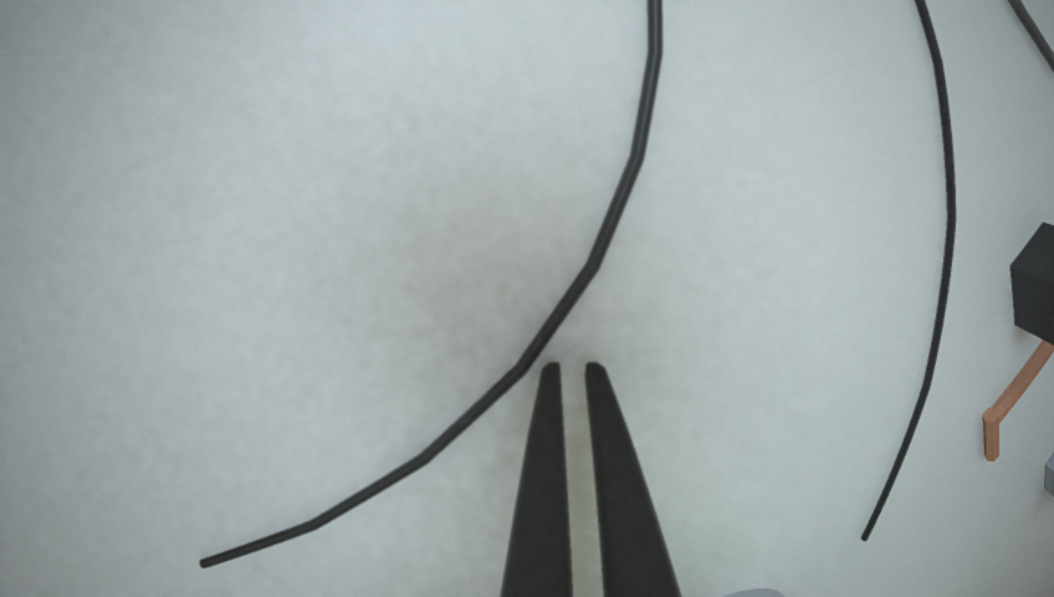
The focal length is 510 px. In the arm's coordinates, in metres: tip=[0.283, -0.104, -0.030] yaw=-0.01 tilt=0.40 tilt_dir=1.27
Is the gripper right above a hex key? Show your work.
Hex key: at (1011, 397)
Going straight down, the gripper lands at: (568, 361)
Offset right in the image ≈ 0.190 m
Offset up in the image ≈ -0.034 m
Image right, in the arm's axes = (cos(yaw), sin(yaw)) = (cos(-0.01), sin(-0.01)) = (1.000, -0.010)
Image up, in the arm's axes = (-sin(yaw), cos(yaw)) = (0.010, 1.000)
Move = offset right × image right + offset up × image up = 0.190 × (1.000, -0.010) + (-0.034) × (0.010, 1.000) = (0.190, -0.036) m
New position = tip + move = (0.283, -0.104) + (0.190, -0.036) = (0.473, -0.140) m
Length of the move = √(0.190² + (-0.036)²) = 0.193 m
Lined up (within 0.02 m)? 0.193 ≥ 0.02, so no
